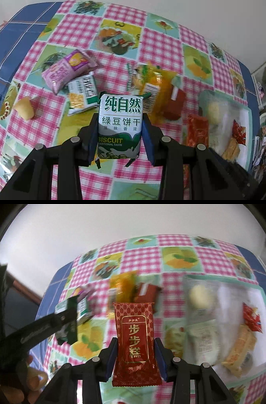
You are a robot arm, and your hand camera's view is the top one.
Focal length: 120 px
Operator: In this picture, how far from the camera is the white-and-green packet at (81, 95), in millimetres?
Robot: 202 mm
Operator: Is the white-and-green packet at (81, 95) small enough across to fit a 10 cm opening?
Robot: Yes
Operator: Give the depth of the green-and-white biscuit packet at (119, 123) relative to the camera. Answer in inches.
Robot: 4.0 in
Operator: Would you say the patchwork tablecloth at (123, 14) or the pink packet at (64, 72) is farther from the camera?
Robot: The patchwork tablecloth
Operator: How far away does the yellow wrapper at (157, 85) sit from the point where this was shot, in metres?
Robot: 0.196 m
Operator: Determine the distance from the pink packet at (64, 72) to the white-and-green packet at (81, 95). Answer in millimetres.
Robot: 58 mm
